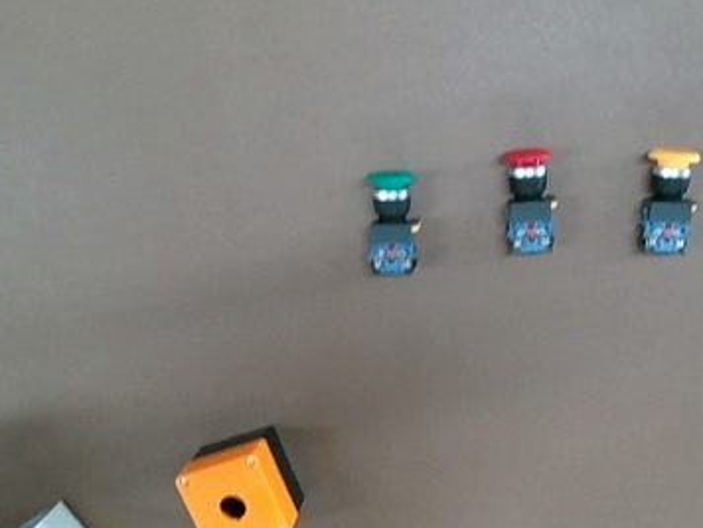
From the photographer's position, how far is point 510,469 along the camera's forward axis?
25.74 inches

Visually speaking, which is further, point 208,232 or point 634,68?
point 208,232

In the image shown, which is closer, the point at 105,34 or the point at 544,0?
the point at 544,0

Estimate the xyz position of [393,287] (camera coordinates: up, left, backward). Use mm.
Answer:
(-20, -36, -639)

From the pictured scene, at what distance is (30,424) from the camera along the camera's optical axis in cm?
71.1

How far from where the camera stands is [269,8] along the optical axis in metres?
0.613

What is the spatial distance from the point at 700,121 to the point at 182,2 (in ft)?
1.331

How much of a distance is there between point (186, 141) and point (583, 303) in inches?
13.59

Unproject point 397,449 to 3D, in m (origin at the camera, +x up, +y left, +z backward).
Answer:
(-0.164, -0.041, -0.666)

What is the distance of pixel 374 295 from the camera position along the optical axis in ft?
2.109

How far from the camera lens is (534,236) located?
585 mm

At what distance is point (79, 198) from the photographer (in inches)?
26.17

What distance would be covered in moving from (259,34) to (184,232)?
16.7 cm

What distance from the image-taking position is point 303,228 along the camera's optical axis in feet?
2.104

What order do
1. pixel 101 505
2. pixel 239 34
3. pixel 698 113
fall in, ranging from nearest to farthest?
pixel 698 113, pixel 239 34, pixel 101 505

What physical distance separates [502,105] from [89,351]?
1.328 ft

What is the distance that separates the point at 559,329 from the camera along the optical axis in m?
0.624

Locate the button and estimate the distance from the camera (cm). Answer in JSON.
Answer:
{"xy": [234, 507], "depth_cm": 63.8}
